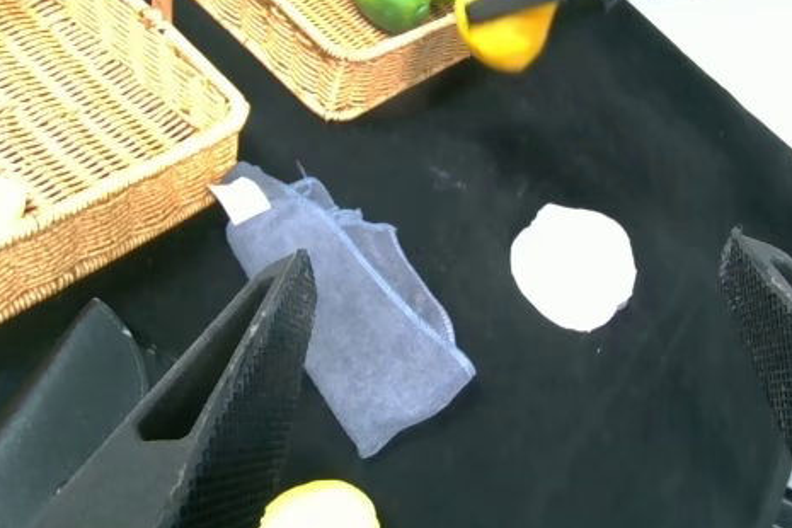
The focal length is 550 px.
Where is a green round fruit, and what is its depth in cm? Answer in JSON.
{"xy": [392, 0], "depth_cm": 48.6}
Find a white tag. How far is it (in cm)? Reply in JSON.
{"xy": [244, 200], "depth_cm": 35.4}
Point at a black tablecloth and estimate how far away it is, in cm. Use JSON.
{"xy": [622, 162], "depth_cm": 58.2}
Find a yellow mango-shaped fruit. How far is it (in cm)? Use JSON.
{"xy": [506, 36], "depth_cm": 35.7}
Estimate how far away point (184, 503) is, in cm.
6.9
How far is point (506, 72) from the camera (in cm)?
58.7
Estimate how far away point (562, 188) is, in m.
0.53
